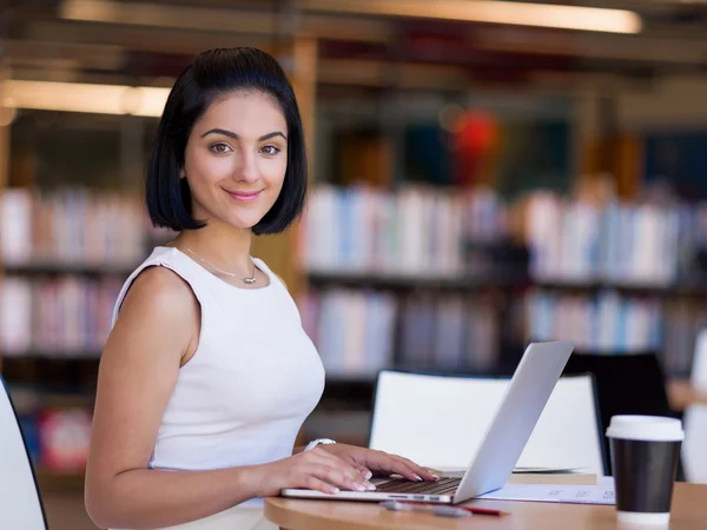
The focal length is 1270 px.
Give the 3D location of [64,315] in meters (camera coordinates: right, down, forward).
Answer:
(-1.51, 0.26, 6.64)

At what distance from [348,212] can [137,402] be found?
13.4 ft

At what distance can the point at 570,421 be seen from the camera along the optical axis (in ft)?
9.02

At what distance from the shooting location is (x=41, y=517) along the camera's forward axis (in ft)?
6.77

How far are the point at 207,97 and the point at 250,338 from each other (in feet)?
1.32

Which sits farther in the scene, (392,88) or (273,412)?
(392,88)

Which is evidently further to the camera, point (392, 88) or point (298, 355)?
point (392, 88)

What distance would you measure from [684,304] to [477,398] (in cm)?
396

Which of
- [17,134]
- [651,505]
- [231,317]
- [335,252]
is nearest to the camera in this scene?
[651,505]

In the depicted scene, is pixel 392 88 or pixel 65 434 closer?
pixel 65 434

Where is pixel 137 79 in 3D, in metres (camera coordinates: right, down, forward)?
(-1.59, -1.37, 9.39)

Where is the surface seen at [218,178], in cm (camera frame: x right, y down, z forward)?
(-22, -14, 208)

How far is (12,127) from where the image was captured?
481 inches

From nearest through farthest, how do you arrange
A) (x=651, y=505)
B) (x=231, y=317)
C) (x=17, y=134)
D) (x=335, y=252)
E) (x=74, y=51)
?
1. (x=651, y=505)
2. (x=231, y=317)
3. (x=335, y=252)
4. (x=74, y=51)
5. (x=17, y=134)

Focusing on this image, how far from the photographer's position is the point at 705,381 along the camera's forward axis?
478 centimetres

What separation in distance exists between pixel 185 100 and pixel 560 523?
0.93 metres

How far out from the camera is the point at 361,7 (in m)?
6.40

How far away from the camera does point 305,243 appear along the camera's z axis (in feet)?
19.3

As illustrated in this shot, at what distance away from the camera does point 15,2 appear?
679 centimetres

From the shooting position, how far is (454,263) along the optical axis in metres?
6.17

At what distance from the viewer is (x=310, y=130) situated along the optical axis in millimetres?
5828

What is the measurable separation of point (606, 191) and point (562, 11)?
56.0 inches

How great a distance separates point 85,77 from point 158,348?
8522 mm
